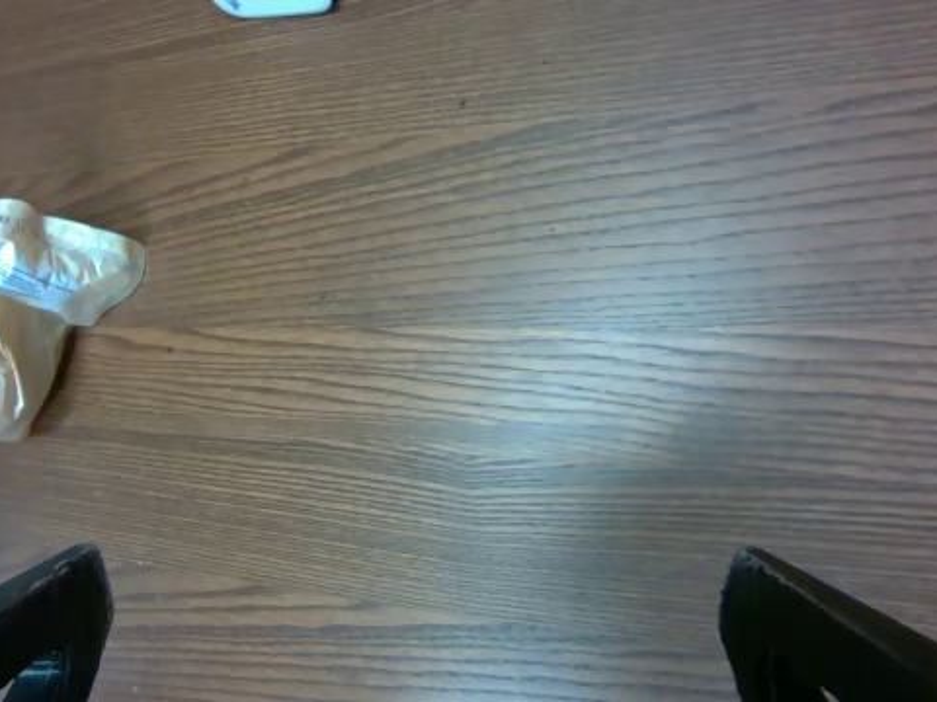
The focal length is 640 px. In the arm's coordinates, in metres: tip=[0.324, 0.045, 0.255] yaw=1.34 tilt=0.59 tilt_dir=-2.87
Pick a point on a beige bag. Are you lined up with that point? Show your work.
Beige bag: pixel (34, 272)
Spot straight below the gripper: (562, 450)
Error right in the image ≈ -0.328 m
Error up in the image ≈ 0.108 m
Image right, in the arm's axes = (cos(yaw), sin(yaw)) = (cos(1.34), sin(1.34)) = (0.229, 0.973)
Image up, in the arm's axes = (-sin(yaw), cos(yaw)) = (-0.973, 0.229)
Move = error right × image right + error up × image up = -0.328 × (0.229, 0.973) + 0.108 × (-0.973, 0.229) = (-0.180, -0.294) m
Target = tip + move = (0.324, 0.045) + (-0.180, -0.294) = (0.144, -0.249) m
Distance to move = √((-0.180)² + (-0.294)²) = 0.345 m
Lined up (within 0.02 m)? 0.345 ≥ 0.02, so no
